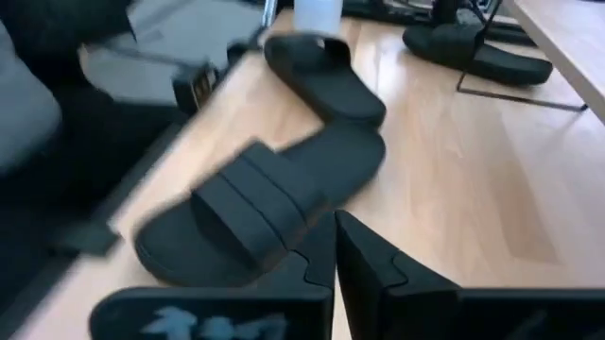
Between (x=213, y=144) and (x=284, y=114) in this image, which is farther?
(x=284, y=114)

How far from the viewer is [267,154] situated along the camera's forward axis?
0.27 metres

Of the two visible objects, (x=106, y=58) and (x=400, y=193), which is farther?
(x=106, y=58)

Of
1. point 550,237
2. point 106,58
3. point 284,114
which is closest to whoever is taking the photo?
point 550,237

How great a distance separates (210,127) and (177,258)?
0.657ft

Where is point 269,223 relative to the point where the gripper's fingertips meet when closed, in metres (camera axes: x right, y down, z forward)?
(-0.036, 0.022, 0.123)

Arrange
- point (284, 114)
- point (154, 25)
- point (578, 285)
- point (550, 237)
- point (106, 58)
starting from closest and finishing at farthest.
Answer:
point (578, 285), point (550, 237), point (284, 114), point (106, 58), point (154, 25)

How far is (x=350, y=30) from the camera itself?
622 mm

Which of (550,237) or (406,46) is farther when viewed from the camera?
(406,46)

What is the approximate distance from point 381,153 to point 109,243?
0.913 ft

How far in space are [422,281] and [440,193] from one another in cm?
30.9

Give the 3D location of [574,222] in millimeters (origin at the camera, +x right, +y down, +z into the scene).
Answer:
(290, 56, 325)

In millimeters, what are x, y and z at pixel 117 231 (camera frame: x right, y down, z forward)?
(-170, 56, 277)

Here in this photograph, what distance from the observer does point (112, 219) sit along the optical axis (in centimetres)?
28.5

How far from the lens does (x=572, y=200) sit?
13.67 inches

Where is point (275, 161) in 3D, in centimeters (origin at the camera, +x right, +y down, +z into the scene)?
(-2.4, -0.8, 26.4)

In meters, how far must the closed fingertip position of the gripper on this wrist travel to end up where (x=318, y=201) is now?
0.15

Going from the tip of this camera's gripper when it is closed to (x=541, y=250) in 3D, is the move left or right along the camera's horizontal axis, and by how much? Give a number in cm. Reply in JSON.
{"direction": "right", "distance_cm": 22.3}

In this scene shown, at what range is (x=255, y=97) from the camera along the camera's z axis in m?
0.44

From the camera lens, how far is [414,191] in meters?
0.34

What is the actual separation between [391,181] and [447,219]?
0.07 m

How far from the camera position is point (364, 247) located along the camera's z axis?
7.4 centimetres

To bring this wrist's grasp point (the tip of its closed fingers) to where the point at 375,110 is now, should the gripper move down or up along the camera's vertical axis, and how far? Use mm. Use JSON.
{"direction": "up", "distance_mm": 94}

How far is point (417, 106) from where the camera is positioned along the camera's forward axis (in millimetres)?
455

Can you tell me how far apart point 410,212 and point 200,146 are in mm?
247

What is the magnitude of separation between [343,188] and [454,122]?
9.40 inches

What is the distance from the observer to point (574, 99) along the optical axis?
50.6 centimetres
